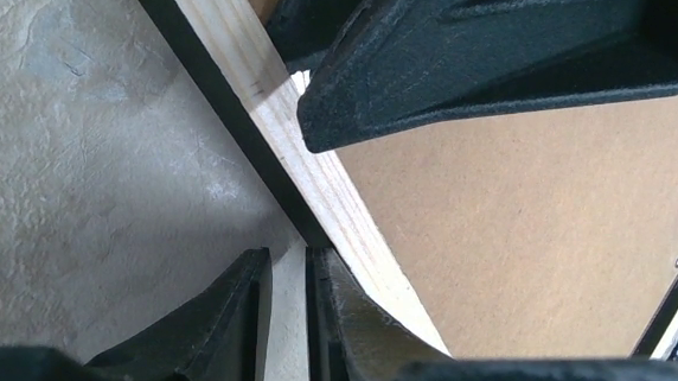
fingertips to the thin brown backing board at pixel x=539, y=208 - 13.1 cm
